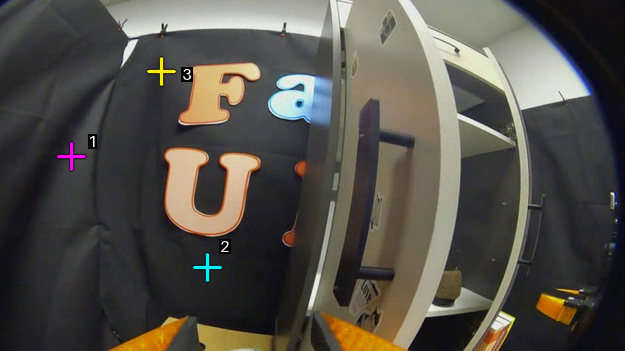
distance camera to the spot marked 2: 72.2 cm
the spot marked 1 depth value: 53.7 cm
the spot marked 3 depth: 78.8 cm
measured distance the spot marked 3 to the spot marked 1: 53.7 cm
